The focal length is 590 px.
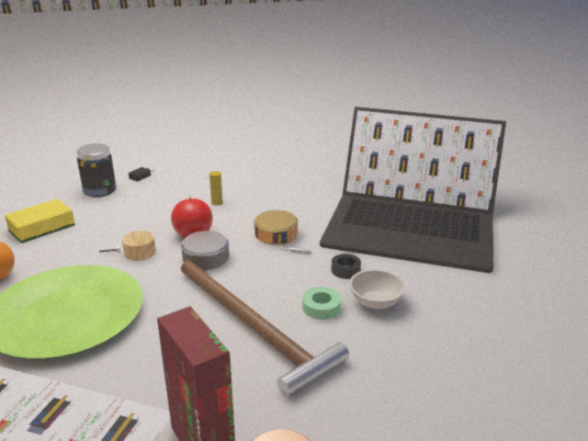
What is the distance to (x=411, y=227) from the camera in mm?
1152

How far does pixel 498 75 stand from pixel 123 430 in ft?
6.395

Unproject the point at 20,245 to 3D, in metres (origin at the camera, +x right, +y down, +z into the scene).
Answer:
(-0.510, 0.047, 1.110)

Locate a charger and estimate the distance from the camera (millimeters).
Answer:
(140,174), 1356 millimeters

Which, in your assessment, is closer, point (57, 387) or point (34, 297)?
point (57, 387)

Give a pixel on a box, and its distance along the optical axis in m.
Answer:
(196, 378), 0.588 m

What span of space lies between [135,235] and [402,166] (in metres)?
0.564

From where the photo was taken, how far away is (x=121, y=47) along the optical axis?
2.565 meters

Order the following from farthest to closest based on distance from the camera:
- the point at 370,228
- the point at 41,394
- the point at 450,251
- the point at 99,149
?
the point at 99,149 → the point at 370,228 → the point at 450,251 → the point at 41,394

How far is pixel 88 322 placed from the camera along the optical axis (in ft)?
2.967

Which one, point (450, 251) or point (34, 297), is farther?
point (450, 251)

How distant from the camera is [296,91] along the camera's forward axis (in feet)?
6.580

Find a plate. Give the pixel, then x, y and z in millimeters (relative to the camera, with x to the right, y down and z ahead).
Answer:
(62, 310), at (-363, 142, 930)

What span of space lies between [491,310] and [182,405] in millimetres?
530

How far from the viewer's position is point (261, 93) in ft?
6.506

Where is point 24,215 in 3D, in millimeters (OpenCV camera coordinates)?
(-516, -10, 1139)

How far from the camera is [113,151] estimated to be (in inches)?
59.96

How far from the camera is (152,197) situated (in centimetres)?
128.8

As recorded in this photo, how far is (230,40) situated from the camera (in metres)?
2.702

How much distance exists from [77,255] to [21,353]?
0.920ft
